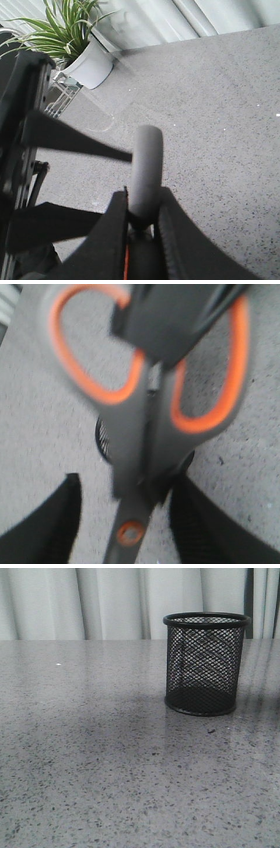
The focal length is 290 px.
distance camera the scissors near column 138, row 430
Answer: I'd estimate 107 millimetres.
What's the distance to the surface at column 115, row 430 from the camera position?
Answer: I'd say 106 millimetres.
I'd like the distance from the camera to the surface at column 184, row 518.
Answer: Maybe 97 millimetres.
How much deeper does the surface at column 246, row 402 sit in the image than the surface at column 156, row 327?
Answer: By about 258 millimetres.
